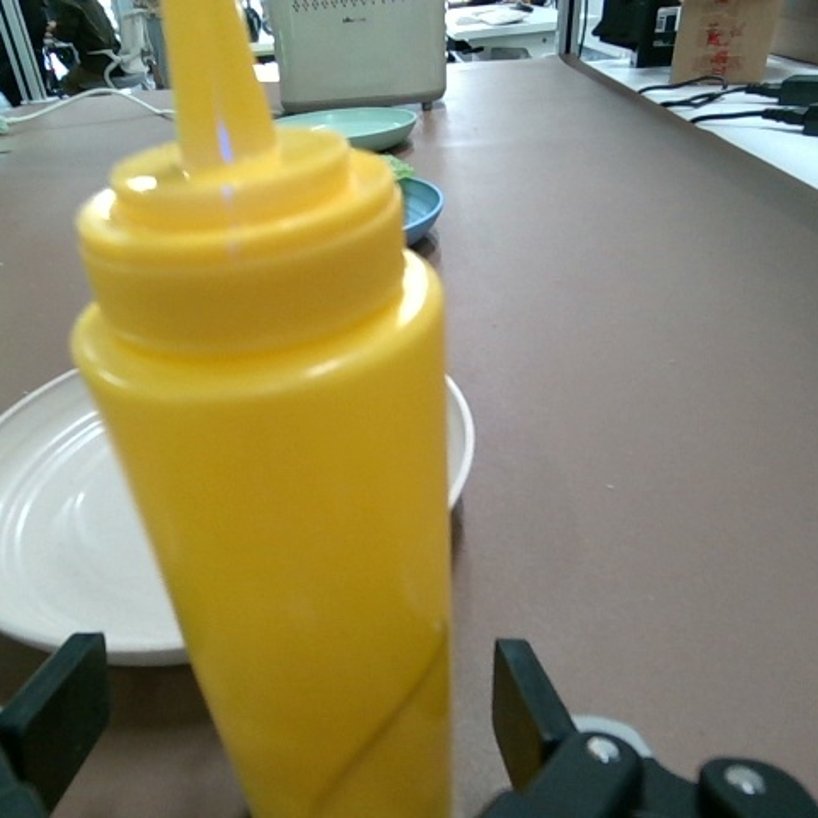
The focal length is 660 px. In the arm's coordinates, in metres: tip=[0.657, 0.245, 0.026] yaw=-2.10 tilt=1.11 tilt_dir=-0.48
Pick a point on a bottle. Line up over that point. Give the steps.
Bottle: pixel (261, 336)
Spot straight below the gripper: (321, 720)
Error right in the picture ≈ 0.011 m (measured in the arm's xy plane; from this camera angle, the point appears left of the landing spot)
Error up in the picture ≈ -0.045 m (measured in the arm's xy plane; from this camera angle, the point appears above the landing spot)
Picture right, in the arm's axes = (cos(yaw), sin(yaw)) = (cos(-2.10), sin(-2.10)) = (-0.505, -0.863)
Picture up, in the arm's axes = (-sin(yaw), cos(yaw)) = (0.863, -0.505)
Move = error right × picture right + error up × picture up = 0.011 × (-0.505, -0.863) + (-0.045) × (0.863, -0.505) = (-0.044, 0.013) m
Goal = tip + move = (0.657, 0.245) + (-0.044, 0.013) = (0.613, 0.258) m
Length of the move = √((-0.044)² + 0.013²) = 0.046 m
Lined up already (within 0.02 m)? 0.046 ≥ 0.02, so no
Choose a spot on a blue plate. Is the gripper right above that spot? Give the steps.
Blue plate: pixel (416, 188)
Spot straight below the gripper: (321, 720)
Error right in the picture ≈ 0.070 m
Error up in the picture ≈ 0.435 m
Picture right, in the arm's axes = (cos(yaw), sin(yaw)) = (cos(-2.10), sin(-2.10)) = (-0.505, -0.863)
Picture up, in the arm's axes = (-sin(yaw), cos(yaw)) = (0.863, -0.505)
Move = error right × picture right + error up × picture up = 0.070 × (-0.505, -0.863) + 0.435 × (0.863, -0.505) = (0.340, -0.280) m
Goal = tip + move = (0.657, 0.245) + (0.340, -0.280) = (0.997, -0.035) m
Length of the move = √(0.340² + (-0.280)²) = 0.440 m
Lined up (within 0.02 m)? 0.440 ≥ 0.02, so no
